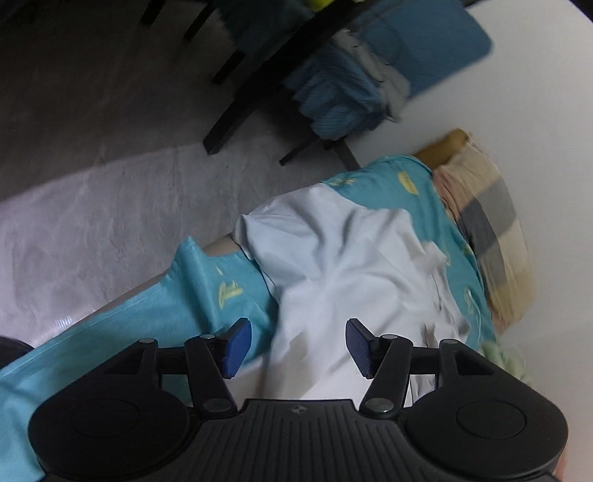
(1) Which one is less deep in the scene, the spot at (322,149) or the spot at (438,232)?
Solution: The spot at (438,232)
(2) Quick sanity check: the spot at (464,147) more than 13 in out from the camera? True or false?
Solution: True
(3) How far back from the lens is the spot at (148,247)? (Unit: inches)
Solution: 21.6 in
